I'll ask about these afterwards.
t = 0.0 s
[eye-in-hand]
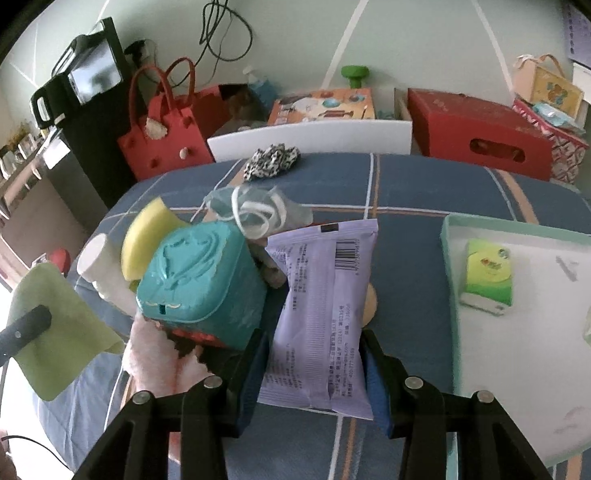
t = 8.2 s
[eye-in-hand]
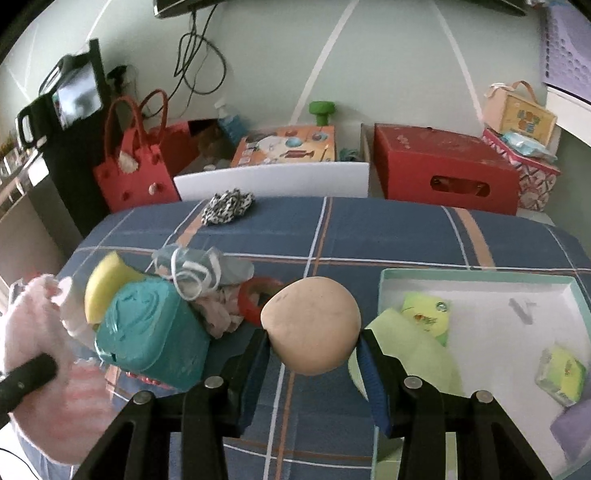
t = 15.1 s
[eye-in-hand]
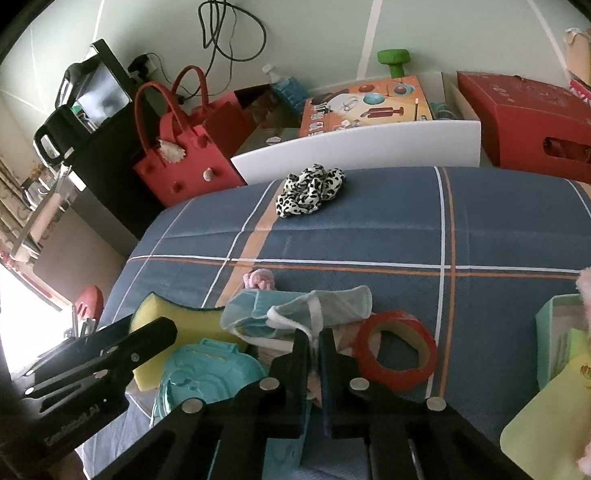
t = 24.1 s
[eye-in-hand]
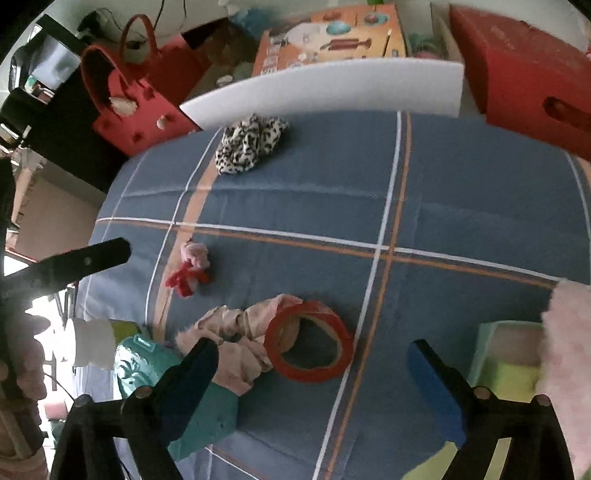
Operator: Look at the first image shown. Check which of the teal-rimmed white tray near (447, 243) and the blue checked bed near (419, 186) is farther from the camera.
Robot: blue checked bed
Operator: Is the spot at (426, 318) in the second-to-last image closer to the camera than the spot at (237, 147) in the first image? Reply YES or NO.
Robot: YES
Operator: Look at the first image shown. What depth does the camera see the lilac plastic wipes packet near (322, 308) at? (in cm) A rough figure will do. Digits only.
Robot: 10
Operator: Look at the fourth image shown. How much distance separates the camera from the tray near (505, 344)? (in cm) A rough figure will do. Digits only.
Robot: 10
